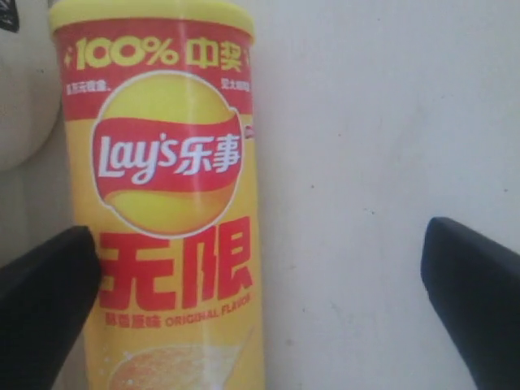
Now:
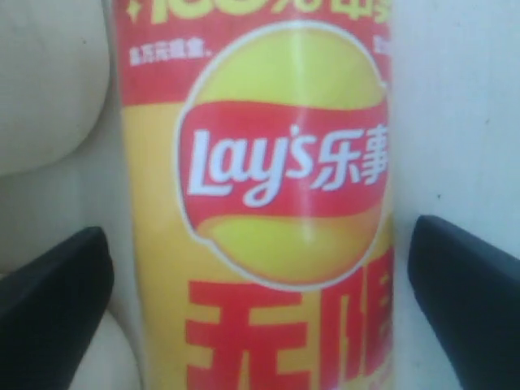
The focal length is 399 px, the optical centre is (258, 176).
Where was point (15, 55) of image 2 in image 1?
out of view
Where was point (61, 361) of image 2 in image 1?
on the gripper
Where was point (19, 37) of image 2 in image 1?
out of view
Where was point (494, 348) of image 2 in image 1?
on the gripper
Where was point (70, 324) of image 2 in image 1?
on the gripper
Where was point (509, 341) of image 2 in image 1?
on the gripper
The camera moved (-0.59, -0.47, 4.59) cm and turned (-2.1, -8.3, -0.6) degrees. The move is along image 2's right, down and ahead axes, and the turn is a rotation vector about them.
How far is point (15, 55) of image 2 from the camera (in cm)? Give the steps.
Same point in image 1: out of view, so can't triangulate
Depth ~ 11.9 cm
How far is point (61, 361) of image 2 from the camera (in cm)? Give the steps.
Same point in image 1: it moves with the camera, so can't triangulate
Depth ~ 7.5 cm
